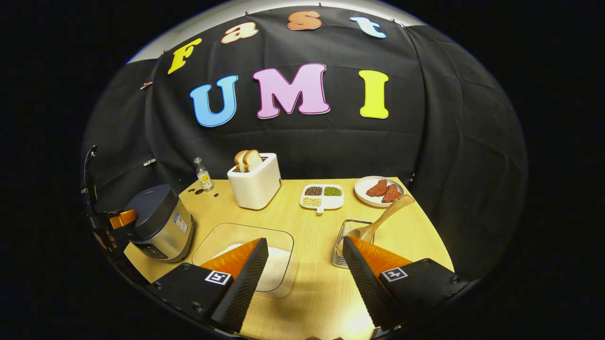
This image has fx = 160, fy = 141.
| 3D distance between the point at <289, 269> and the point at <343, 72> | 86.5 centimeters |
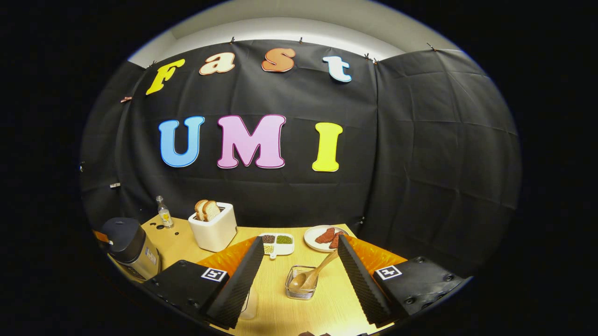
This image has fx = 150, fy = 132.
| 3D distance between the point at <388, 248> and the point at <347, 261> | 93.2 centimeters |
